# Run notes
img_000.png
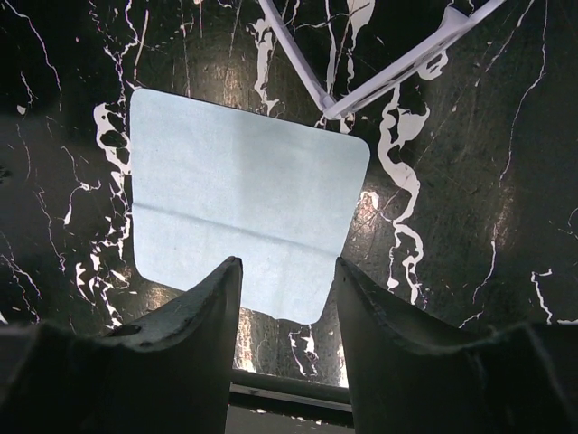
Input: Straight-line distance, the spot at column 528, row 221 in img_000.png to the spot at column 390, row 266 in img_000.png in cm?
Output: The spot at column 528, row 221 in img_000.png and the spot at column 390, row 266 in img_000.png are 7.9 cm apart.
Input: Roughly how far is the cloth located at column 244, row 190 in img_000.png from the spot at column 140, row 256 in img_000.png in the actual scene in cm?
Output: Taking depth into account, the cloth located at column 244, row 190 in img_000.png and the spot at column 140, row 256 in img_000.png are 9.8 cm apart.
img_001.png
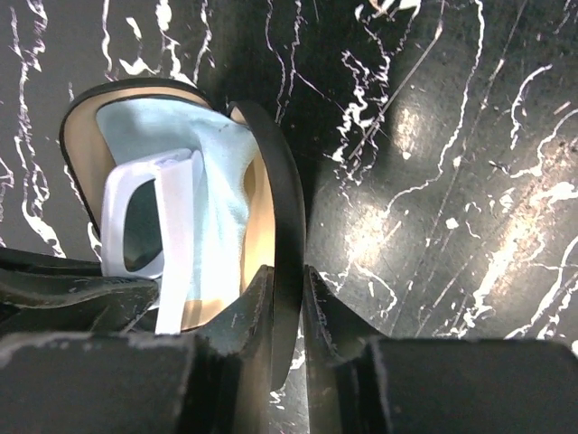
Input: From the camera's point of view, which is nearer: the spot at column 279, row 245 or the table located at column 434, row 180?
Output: Of the two, the spot at column 279, row 245 and the table located at column 434, row 180, the one nearest the camera is the spot at column 279, row 245.
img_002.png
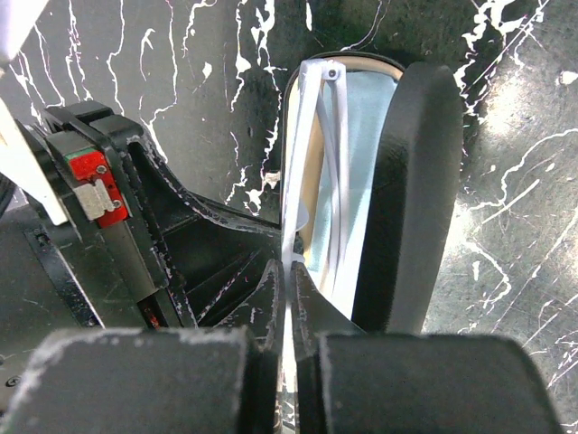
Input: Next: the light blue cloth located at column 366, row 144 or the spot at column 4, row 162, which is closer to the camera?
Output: The nearer to the camera, of the light blue cloth located at column 366, row 144 and the spot at column 4, row 162, is the spot at column 4, row 162.
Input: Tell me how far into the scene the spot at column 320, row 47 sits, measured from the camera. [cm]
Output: Along the camera's viewing axis, the spot at column 320, row 47 is 15.5 cm out.
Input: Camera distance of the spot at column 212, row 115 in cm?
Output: The spot at column 212, row 115 lies at roughly 19.1 cm from the camera.
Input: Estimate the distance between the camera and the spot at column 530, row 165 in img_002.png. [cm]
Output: The spot at column 530, row 165 in img_002.png is at a depth of 14.3 cm.
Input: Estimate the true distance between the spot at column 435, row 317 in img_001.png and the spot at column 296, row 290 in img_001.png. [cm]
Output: As the crow flies, the spot at column 435, row 317 in img_001.png to the spot at column 296, row 290 in img_001.png is 14.5 cm.
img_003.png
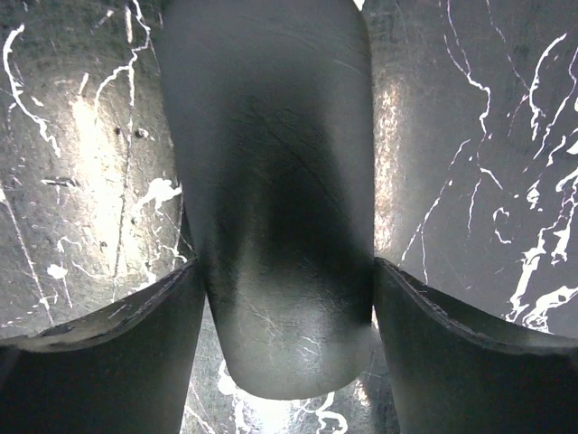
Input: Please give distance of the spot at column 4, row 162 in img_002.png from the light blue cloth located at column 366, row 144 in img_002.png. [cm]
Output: The distance from the spot at column 4, row 162 in img_002.png to the light blue cloth located at column 366, row 144 in img_002.png is 13.5 cm.
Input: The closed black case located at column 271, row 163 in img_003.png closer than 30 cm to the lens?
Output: Yes.
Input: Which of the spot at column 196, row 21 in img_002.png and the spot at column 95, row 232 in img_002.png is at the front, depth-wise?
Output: Looking at the spot at column 196, row 21 in img_002.png and the spot at column 95, row 232 in img_002.png, what sits nearer the lens is the spot at column 95, row 232 in img_002.png.
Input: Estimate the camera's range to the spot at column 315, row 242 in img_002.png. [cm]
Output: Seen from the camera, the spot at column 315, row 242 in img_002.png lies at a depth of 19.0 cm.
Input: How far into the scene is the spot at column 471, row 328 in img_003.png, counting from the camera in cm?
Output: The range from the camera to the spot at column 471, row 328 in img_003.png is 7.8 cm.
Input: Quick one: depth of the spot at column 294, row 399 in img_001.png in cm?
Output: From where the picture was taken, the spot at column 294, row 399 in img_001.png is about 28.6 cm away.
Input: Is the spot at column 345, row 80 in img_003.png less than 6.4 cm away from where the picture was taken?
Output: No.
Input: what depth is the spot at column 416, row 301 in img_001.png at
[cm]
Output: From the lens, the spot at column 416, row 301 in img_001.png is about 22.8 cm away.
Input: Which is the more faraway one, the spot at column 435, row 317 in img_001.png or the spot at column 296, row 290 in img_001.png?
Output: Out of the spot at column 435, row 317 in img_001.png and the spot at column 296, row 290 in img_001.png, the one further from the camera is the spot at column 435, row 317 in img_001.png.
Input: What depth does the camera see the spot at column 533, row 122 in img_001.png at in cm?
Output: The camera's distance to the spot at column 533, row 122 in img_001.png comes out to 17.4 cm.
